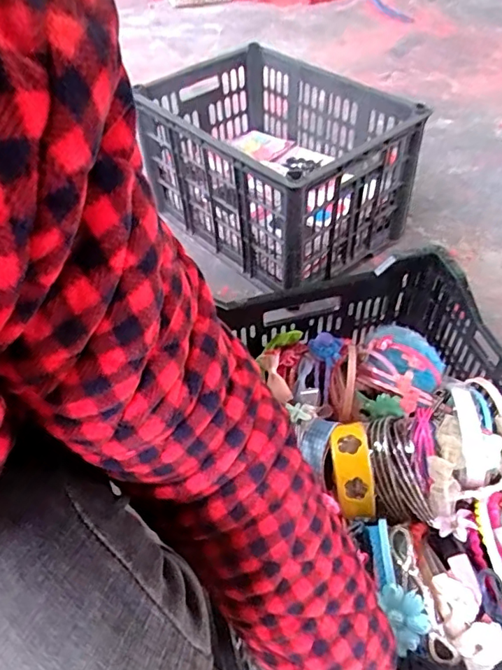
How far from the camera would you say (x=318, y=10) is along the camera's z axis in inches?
98.54

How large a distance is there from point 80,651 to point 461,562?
1.413 feet

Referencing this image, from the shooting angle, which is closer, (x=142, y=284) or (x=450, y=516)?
(x=142, y=284)

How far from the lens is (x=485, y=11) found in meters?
1.94

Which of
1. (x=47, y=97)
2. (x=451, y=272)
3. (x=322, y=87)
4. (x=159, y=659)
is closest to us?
(x=47, y=97)

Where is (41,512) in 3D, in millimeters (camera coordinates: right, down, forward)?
(-99, 84, 238)

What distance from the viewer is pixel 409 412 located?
65.9 cm

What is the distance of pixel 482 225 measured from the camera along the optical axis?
43.16 inches

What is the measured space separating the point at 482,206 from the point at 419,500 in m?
0.82

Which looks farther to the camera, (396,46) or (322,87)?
(396,46)

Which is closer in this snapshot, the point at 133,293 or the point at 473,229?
the point at 133,293

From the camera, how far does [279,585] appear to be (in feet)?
1.04

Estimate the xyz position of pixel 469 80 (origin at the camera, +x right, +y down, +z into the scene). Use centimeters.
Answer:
(69.5, -80.8, 159.7)

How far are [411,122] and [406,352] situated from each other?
45.4 centimetres

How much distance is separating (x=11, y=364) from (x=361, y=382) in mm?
629

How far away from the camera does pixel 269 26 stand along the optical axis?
6.908 ft

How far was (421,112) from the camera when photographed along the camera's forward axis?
86.5 centimetres

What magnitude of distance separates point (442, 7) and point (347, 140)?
5.026 ft

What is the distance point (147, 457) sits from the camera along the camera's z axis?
253 millimetres

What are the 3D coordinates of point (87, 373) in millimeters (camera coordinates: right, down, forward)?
(-65, 15, 201)

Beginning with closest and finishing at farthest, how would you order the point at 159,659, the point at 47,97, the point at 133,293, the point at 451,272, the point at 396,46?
the point at 47,97 < the point at 133,293 < the point at 159,659 < the point at 451,272 < the point at 396,46

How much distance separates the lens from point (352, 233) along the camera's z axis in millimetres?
946

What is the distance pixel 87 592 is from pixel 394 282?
2.078ft
